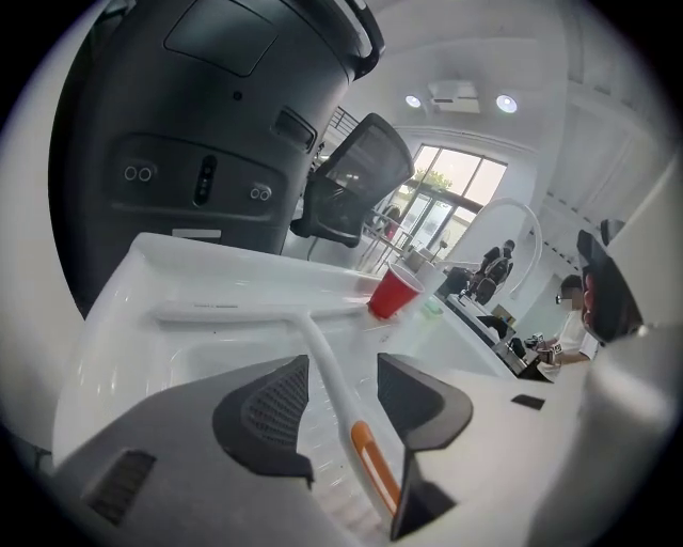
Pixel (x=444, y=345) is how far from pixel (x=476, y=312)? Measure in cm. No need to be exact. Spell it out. Ninety-two centimetres
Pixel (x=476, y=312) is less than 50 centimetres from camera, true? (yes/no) No
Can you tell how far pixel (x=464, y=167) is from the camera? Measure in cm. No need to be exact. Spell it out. Three hundred forty-six centimetres
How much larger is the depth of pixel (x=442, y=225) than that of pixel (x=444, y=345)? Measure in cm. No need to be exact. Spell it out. Three hundred seventy-five centimetres
